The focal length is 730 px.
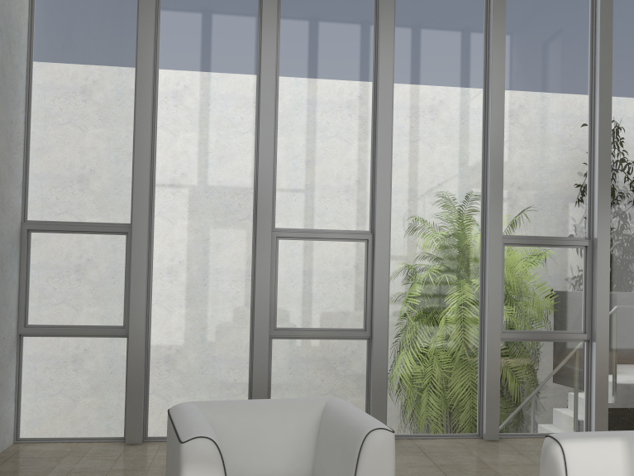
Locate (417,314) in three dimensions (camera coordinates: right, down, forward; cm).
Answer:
(80, 61, 579)

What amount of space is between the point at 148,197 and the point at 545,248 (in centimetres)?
317

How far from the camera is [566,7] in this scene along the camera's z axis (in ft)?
19.8

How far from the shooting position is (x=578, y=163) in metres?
5.98

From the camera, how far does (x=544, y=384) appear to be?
586 centimetres

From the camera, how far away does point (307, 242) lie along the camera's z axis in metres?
5.73

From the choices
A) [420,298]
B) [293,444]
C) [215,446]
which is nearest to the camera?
[215,446]

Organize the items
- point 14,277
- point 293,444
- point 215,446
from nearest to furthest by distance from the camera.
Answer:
point 215,446, point 293,444, point 14,277

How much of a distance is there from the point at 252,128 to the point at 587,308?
3064 millimetres

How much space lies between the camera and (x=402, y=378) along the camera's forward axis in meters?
5.76

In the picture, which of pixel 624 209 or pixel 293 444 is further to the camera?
pixel 624 209

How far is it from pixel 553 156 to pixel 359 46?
71.7 inches

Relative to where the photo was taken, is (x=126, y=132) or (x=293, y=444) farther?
(x=126, y=132)

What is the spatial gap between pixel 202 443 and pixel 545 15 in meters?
4.83

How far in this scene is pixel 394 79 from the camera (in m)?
5.86

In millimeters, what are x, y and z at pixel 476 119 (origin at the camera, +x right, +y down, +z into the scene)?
(1294, -959, 5909)

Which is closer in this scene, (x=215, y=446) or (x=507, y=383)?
(x=215, y=446)

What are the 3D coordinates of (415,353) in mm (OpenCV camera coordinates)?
(781, 919, 5773)

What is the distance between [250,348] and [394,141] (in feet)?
6.52

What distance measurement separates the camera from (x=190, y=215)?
18.6 ft

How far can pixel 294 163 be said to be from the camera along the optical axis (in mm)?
5753

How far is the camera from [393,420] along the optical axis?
5734 mm

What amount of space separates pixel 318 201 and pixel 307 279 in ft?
2.02
